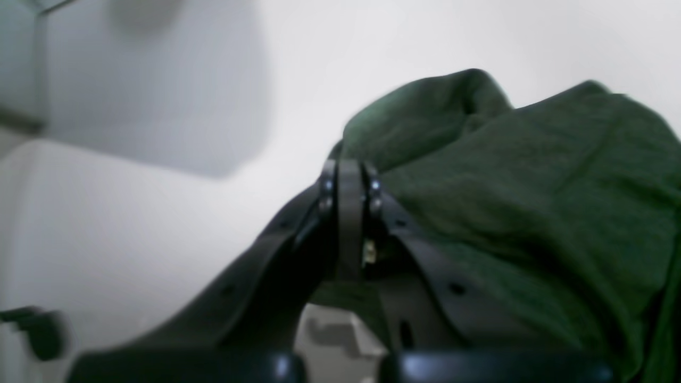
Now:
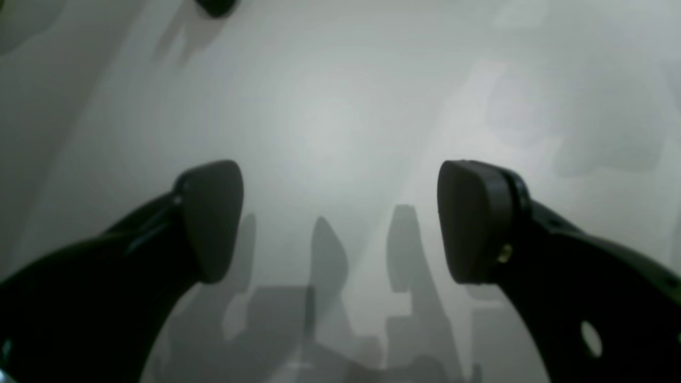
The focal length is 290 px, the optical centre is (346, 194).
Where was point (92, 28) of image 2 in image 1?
out of view
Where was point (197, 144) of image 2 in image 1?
out of view
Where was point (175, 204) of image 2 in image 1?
on the gripper
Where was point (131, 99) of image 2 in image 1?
out of view
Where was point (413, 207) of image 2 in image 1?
out of view
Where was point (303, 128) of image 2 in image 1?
out of view
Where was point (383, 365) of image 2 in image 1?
out of view
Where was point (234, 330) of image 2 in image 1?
out of view
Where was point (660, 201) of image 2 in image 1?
out of view
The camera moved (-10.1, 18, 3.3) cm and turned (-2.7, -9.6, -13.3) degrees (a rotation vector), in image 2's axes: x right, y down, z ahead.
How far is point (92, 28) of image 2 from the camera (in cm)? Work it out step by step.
Same point in image 1: out of view, so can't triangulate
Depth by eye ≈ 23.3 cm
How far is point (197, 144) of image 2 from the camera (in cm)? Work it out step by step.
Same point in image 1: out of view, so can't triangulate
Depth by eye ≈ 20.8 cm
